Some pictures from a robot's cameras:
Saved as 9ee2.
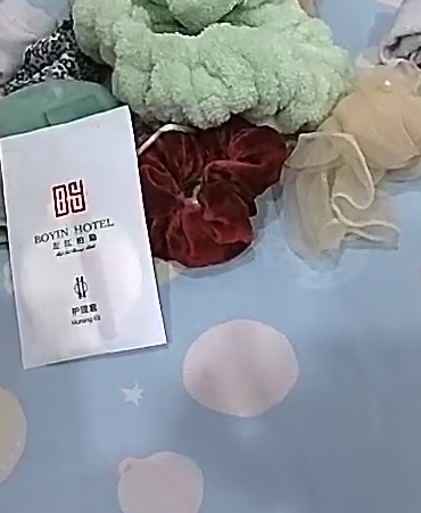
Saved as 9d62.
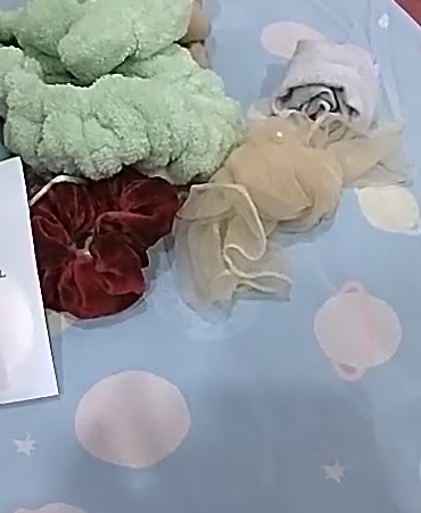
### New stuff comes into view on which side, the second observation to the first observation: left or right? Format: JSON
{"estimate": "left"}

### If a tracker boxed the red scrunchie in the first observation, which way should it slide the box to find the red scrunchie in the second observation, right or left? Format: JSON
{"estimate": "left"}

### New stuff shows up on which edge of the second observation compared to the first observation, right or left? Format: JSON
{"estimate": "right"}

